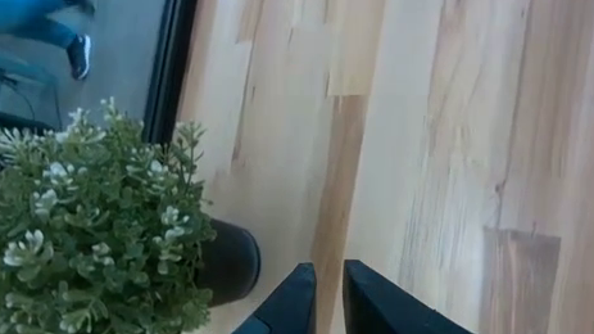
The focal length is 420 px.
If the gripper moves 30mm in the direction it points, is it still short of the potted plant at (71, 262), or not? Yes.
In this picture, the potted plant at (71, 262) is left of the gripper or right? Left.
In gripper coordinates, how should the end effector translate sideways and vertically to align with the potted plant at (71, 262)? Left 112mm, down 35mm.
